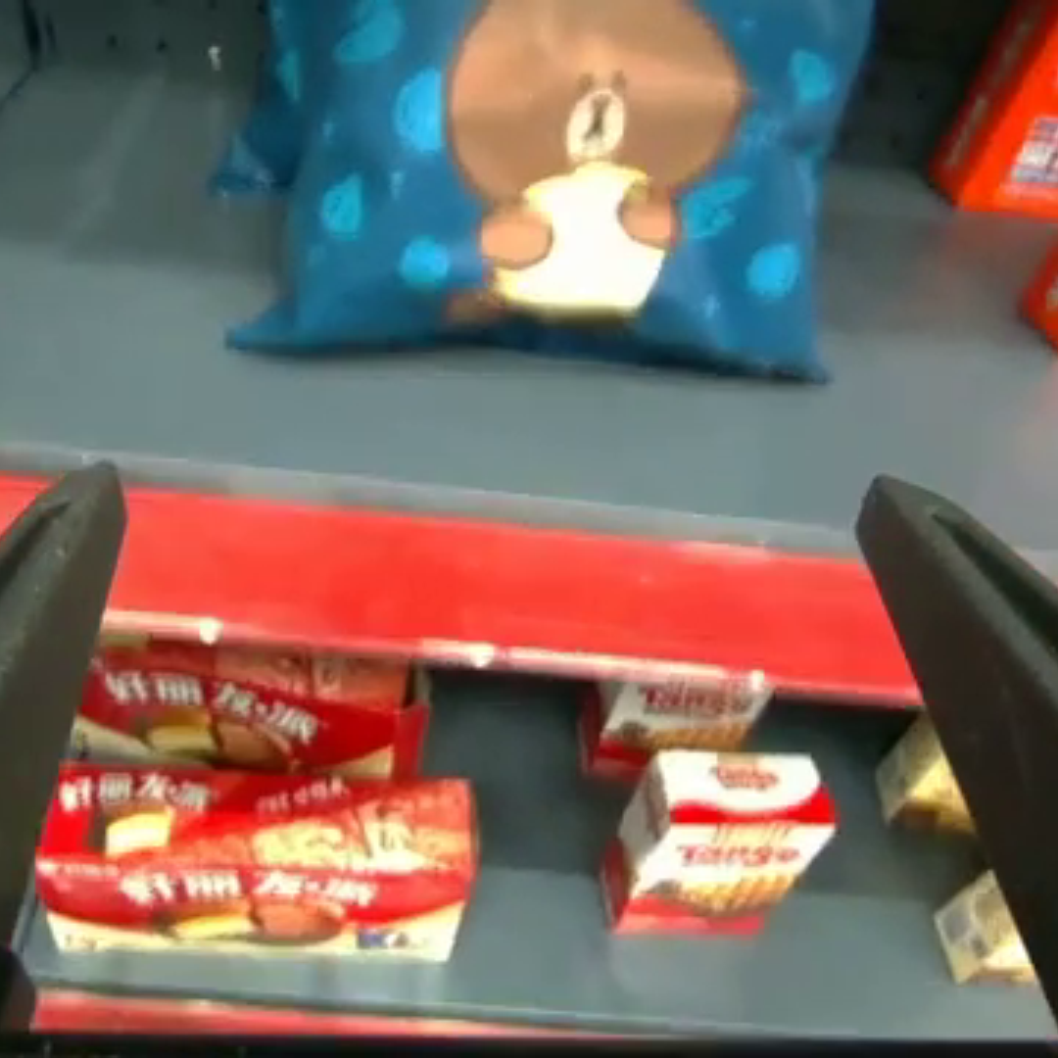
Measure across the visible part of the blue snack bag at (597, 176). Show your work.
Physical size ≈ 16.2 cm
Endpoints: (304, 160), (815, 188)
Size in the image = √((815 - 304)² + (188 - 160)²) = 512 px
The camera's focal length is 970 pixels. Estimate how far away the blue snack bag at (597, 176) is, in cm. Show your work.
Depth = focal length × physical size / size in the image = 970 × 16.2 / 512 = 30.7 cm
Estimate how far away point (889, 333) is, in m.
0.37
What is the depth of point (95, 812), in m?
0.52
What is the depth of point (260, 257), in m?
0.36
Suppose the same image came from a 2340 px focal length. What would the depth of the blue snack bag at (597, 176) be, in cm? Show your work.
Depth = focal length × physical size / size in the image = 2340 × 16.2 / 512 = 74.0 cm
